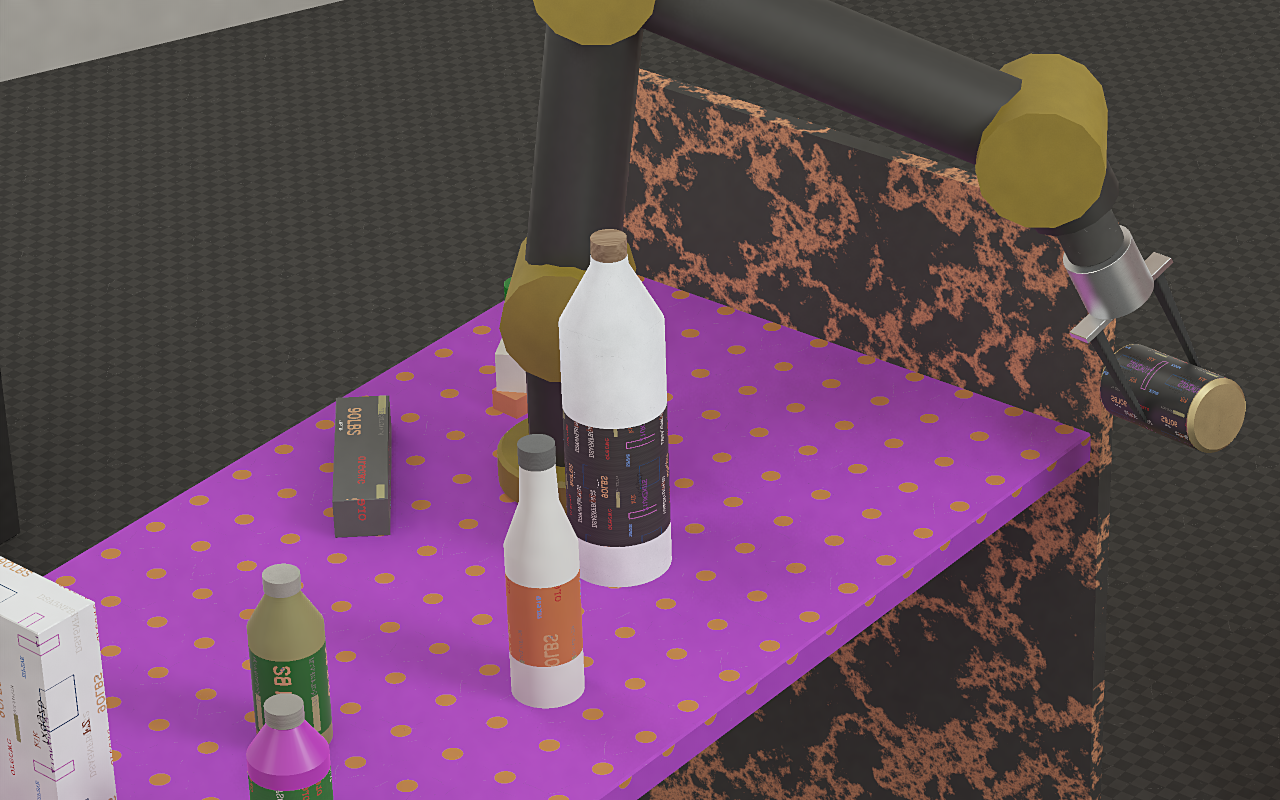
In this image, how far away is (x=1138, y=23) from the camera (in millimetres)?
6127

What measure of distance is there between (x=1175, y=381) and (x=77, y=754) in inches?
39.01

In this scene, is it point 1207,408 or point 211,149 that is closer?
point 1207,408

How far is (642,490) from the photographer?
11.330ft

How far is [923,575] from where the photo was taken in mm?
3530

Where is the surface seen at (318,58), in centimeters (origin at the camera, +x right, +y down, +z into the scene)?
(-47.6, -50.5, 610.5)

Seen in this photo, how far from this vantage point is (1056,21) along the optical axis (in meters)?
6.141

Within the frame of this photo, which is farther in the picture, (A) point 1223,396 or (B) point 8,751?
(A) point 1223,396

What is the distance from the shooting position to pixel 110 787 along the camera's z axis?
3221 millimetres

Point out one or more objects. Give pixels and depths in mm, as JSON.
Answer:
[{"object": "box", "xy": [362, 467], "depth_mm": 3606}]

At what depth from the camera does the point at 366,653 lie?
3.417 m

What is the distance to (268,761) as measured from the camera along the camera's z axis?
309.9 cm

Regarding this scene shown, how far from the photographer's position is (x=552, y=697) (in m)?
3.334

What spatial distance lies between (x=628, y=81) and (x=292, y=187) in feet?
7.727

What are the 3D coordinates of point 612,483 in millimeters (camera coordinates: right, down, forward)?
(-23, 70, 3444)

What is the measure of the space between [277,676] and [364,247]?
236.5 centimetres

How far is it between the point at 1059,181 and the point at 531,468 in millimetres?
492

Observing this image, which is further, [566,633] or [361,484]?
[361,484]
